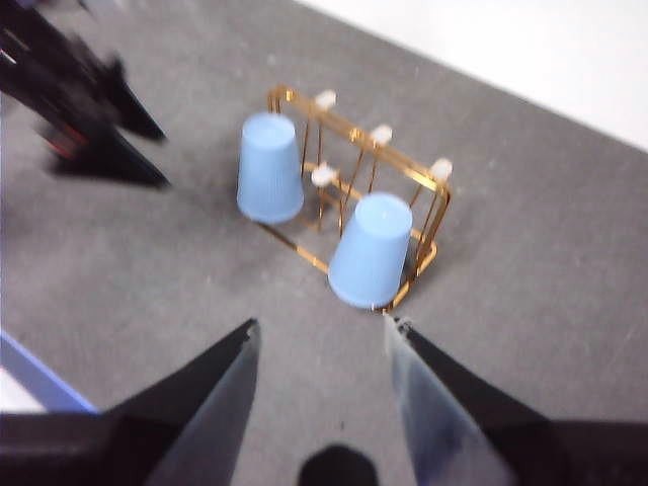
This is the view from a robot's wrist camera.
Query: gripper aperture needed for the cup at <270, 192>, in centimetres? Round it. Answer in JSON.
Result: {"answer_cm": 6}
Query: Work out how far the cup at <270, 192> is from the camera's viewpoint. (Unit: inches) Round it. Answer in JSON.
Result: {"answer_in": 20}
